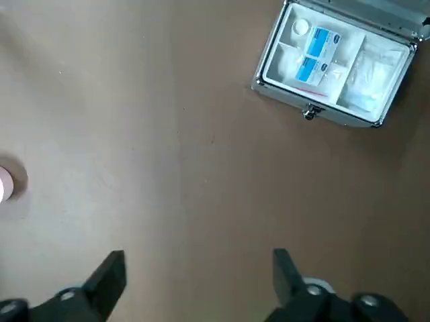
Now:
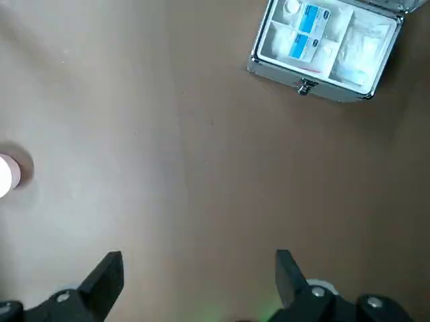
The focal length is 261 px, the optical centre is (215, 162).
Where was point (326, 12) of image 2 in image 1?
[337, 36]
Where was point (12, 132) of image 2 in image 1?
[6, 143]
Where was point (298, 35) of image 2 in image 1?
[306, 58]
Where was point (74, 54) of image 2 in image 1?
[73, 65]
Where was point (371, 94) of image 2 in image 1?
[379, 122]
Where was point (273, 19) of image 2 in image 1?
[280, 40]
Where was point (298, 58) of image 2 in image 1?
[305, 81]
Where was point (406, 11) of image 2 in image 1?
[420, 39]
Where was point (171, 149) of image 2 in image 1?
[170, 167]
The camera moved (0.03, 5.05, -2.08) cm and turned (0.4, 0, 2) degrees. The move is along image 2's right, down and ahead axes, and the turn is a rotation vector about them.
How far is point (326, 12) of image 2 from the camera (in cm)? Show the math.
Match in image 1: (337, 36)
Lens distortion: small
Corrected for the turn = (337, 36) rotated by (-0.4, 0, -2) degrees = (332, 34)
Shift in y = 34 - 12 = 22 px
Pixels from centre = 34 - 162 = -128 px
Depth = (focal length * move down - pixels from centre * move ahead) / shift = (261 * 5.05 - (-128) * (-2.08)) / 22 = (1318.05 - 266.24) / 22 = 1051.81 / 22 = 47.8 cm
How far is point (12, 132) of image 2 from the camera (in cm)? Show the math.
Match in image 1: (6, 143)
Lens distortion: small
Corrected for the turn = (6, 143) rotated by (-0.4, 0, -2) degrees = (6, 152)
Shift in y = 152 - 132 = 20 px
Pixels from centre = 152 - 162 = -10 px
Depth = (focal length * move down - pixels from centre * move ahead) / shift = (261 * 5.05 - (-10) * (-2.08)) / 20 = (1318.05 - 20.8) / 20 = 1297.25 / 20 = 64.9 cm
